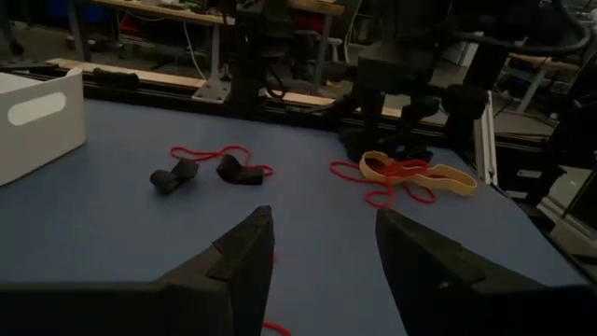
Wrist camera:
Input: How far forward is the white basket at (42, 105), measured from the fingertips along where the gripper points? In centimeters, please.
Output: 18.3 cm
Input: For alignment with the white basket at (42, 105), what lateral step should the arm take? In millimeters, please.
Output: 250 mm to the left
